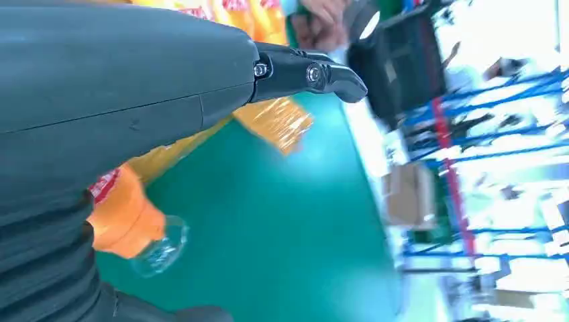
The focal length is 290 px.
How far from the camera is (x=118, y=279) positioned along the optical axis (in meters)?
0.278

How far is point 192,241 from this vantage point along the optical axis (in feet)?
1.174

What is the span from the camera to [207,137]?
0.413 m

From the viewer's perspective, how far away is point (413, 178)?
99.5 cm

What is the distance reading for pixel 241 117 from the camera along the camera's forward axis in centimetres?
43.3
